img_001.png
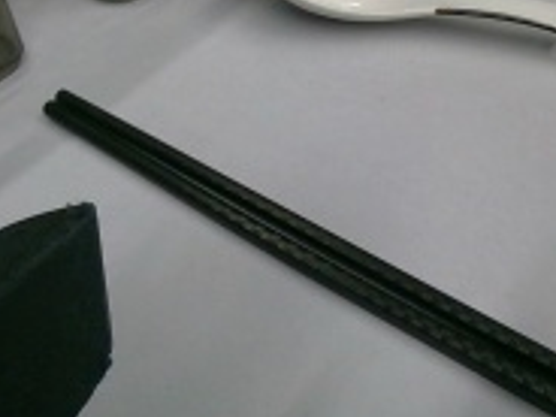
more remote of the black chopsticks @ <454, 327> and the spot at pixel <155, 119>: spot at pixel <155, 119>
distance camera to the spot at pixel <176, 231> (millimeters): 170
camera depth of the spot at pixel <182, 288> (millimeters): 160
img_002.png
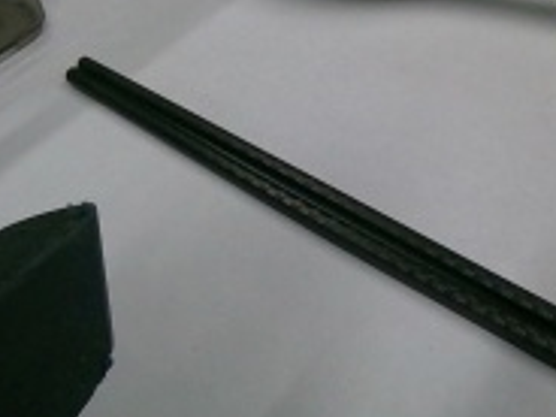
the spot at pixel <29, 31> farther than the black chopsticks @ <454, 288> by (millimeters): 50
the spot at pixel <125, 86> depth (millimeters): 188
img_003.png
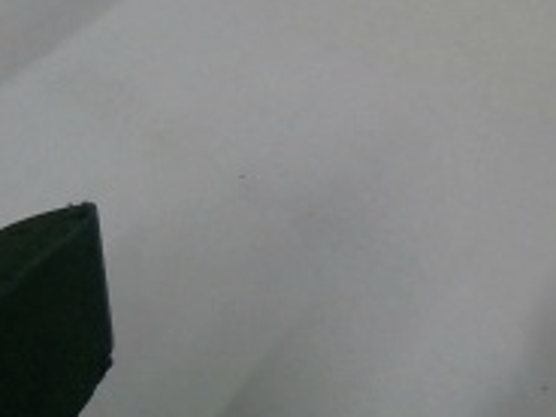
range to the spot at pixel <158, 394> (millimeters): 130
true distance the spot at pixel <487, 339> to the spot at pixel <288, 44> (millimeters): 99
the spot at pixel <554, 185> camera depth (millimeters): 156
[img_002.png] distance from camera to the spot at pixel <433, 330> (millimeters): 148
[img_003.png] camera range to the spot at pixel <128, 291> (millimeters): 142
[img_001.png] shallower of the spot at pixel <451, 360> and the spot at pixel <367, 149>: spot at pixel <451, 360>
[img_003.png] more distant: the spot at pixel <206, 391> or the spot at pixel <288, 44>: spot at pixel <288, 44>
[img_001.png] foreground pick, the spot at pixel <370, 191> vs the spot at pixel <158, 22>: spot at pixel <370, 191>
